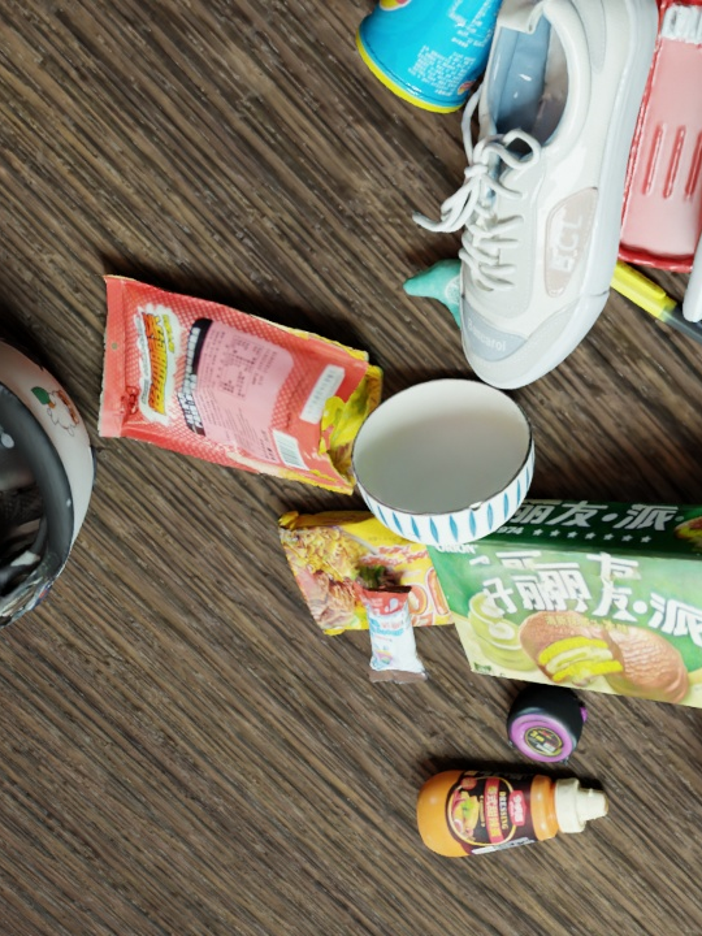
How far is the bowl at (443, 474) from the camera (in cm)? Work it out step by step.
Opposite edges: (351, 464), (535, 464)
Actual size ≈ 11.9 cm
Apparent size = 535 - 351 = 184 px
Focal length ≈ 1190 px
Distance = focal length × actual size / apparent size = 1190 × 11.9 / 184 = 77.0 cm
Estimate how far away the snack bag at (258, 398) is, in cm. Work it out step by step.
Opposite edges: (104, 335), (381, 400)
Actual size ≈ 19.6 cm
Apparent size = √((381 - 104)² + (400 - 335)²) = 285 px
Distance = focal length × actual size / apparent size = 1190 × 19.6 / 285 = 81.8 cm
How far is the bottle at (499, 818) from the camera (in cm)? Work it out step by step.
Opposite edges: (415, 813), (606, 813)
Actual size ≈ 15.1 cm
Apparent size = 606 - 415 = 191 px
Distance = focal length × actual size / apparent size = 1190 × 15.1 / 191 = 94.1 cm
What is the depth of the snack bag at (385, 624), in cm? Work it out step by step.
Opposite edges: (383, 584), (399, 683)
Actual size ≈ 7.2 cm
Apparent size = √((399 - 383)² + (683 - 584)²) = 100 px
Distance = focal length × actual size / apparent size = 1190 × 7.2 / 100 = 85.7 cm
